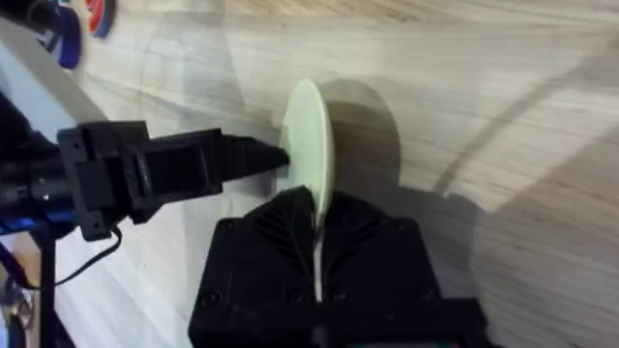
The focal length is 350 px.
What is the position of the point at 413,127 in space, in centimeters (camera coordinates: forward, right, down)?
(20.5, 5.8, -2.4)

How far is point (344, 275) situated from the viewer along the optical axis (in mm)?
122

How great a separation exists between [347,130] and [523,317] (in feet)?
0.462

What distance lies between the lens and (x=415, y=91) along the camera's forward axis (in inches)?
7.97

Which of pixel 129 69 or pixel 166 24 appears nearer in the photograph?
pixel 166 24

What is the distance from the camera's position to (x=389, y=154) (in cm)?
21.5

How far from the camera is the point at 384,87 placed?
215 mm

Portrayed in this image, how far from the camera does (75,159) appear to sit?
188 mm

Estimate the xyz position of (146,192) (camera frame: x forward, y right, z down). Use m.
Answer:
(0.209, -0.099, 0.014)

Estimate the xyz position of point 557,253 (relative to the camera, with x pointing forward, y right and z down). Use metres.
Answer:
(0.163, 0.113, 0.039)

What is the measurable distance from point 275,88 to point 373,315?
20.8 cm

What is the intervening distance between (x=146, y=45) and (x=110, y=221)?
0.281 m

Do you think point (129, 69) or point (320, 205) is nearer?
point (320, 205)

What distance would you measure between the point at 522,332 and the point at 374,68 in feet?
0.536

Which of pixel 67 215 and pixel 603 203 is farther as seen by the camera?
pixel 67 215

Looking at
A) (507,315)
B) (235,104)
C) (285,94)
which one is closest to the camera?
(507,315)

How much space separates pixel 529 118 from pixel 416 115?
0.057 m

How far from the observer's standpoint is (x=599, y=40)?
14.9 cm

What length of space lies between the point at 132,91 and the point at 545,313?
464 millimetres

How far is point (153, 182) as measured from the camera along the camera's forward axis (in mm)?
208

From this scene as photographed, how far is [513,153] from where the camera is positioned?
172 millimetres

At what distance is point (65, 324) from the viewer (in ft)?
2.288

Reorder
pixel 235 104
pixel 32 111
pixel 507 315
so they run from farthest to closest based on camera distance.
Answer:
pixel 235 104, pixel 32 111, pixel 507 315
